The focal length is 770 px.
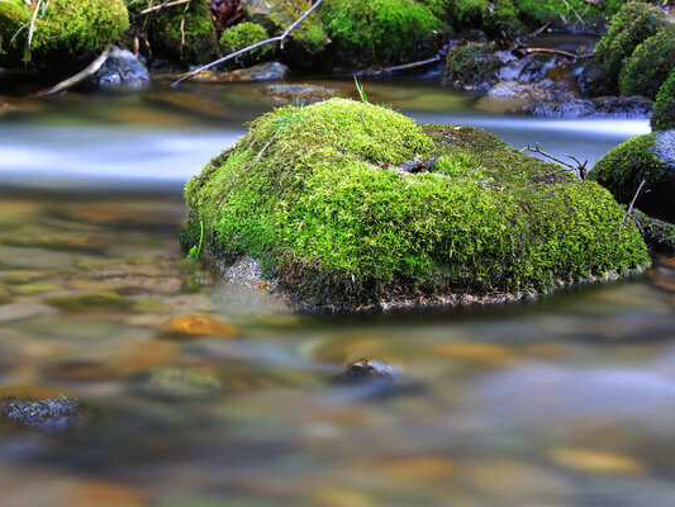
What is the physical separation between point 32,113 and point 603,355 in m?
6.31

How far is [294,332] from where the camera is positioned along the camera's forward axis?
3.14 metres

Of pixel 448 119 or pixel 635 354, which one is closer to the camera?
pixel 635 354

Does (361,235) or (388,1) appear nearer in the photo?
(361,235)

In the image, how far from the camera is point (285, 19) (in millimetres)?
10710

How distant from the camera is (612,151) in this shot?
192 inches

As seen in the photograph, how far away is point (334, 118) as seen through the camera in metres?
3.81

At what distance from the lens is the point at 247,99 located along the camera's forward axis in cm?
863

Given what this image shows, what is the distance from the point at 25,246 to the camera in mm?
4118

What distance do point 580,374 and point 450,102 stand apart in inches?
252

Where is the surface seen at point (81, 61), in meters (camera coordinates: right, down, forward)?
(-3.04, -2.28, 9.11)

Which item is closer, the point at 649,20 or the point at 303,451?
the point at 303,451

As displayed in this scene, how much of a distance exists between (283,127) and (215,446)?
6.38 ft

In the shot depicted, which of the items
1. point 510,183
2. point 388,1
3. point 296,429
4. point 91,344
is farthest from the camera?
point 388,1

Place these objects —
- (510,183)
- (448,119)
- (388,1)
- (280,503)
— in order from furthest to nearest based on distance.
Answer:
(388,1)
(448,119)
(510,183)
(280,503)

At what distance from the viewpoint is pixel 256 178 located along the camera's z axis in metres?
3.78

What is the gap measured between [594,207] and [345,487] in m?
2.27

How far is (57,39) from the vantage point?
8.41 m

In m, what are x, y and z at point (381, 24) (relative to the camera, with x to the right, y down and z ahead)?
(0.61, -3.17, 10.72)

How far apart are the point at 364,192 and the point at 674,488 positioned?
66.8 inches

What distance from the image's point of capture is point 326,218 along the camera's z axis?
3.32 meters

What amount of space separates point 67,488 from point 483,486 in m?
1.16

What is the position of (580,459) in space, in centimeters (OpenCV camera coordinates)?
(73, 62, 232)
